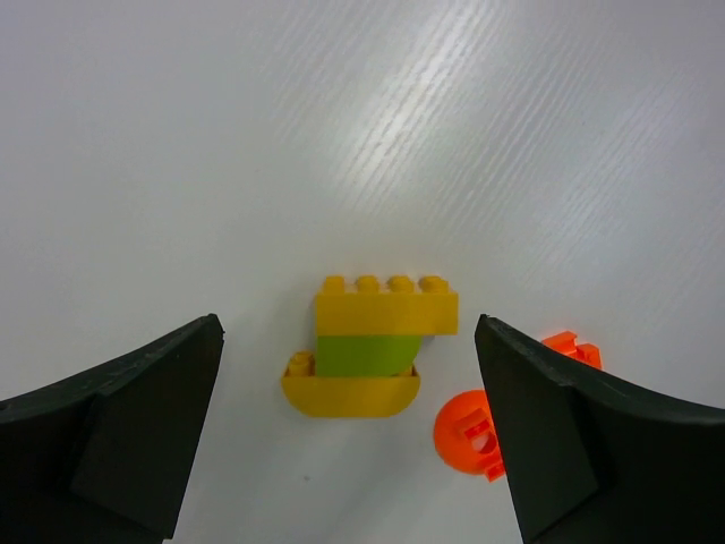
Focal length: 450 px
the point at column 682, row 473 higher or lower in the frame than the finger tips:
lower
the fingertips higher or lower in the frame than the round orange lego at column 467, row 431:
higher
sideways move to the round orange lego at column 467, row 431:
right 6cm
